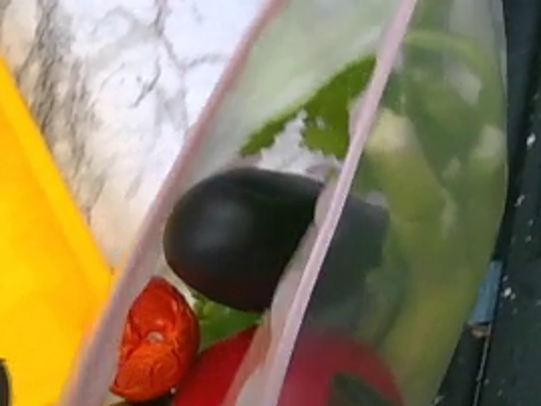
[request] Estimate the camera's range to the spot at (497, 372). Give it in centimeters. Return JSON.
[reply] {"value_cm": 41.7}
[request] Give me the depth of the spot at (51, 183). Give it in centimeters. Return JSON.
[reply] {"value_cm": 40.9}
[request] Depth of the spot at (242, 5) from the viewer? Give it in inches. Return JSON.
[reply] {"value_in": 19.9}
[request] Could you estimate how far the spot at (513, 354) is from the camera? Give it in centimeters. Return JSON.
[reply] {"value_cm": 42.0}
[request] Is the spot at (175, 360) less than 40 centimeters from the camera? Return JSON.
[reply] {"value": true}
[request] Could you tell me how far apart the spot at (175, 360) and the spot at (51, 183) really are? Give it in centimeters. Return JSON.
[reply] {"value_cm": 19.6}
